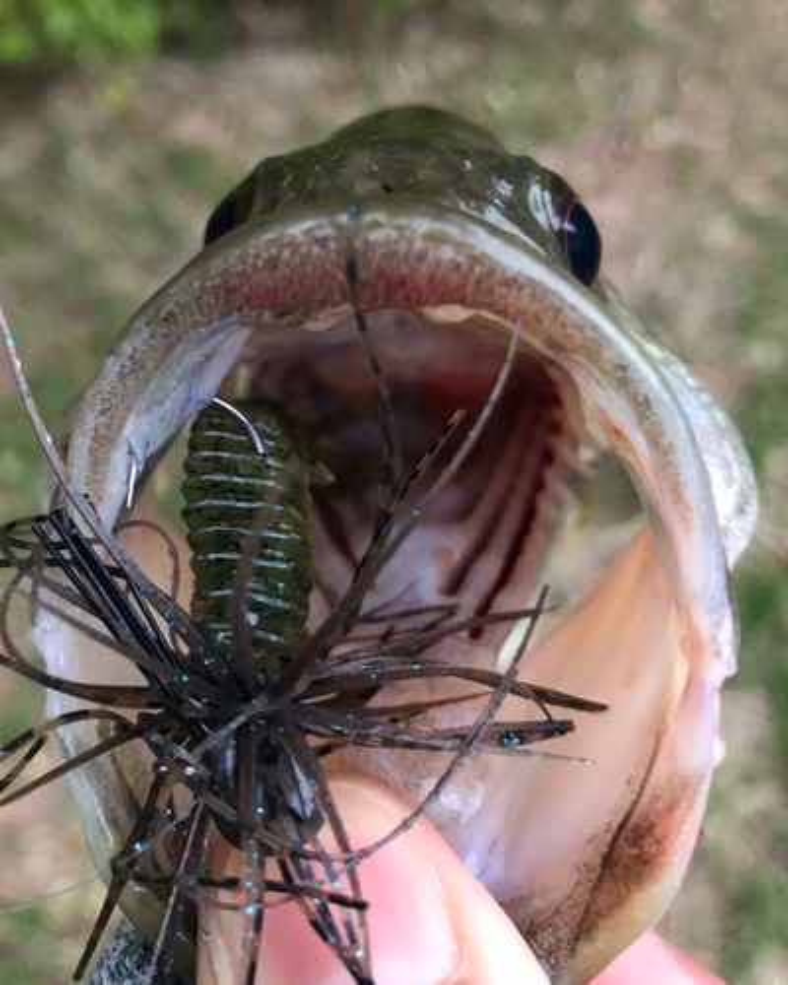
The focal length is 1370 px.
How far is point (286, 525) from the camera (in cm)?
17.8
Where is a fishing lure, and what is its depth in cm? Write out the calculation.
Pixel: (229, 511)
Opposite edges: (239, 404), (268, 656)
Span in the image = √((268 - 239)² + (656 - 404)²) = 254 px
Real span ≈ 3.3 cm
Distance = focal length · real span / span in the image = 1370 · 3.3 / 254 = 17.8 cm
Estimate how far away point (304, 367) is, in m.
0.212
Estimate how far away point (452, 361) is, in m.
0.212
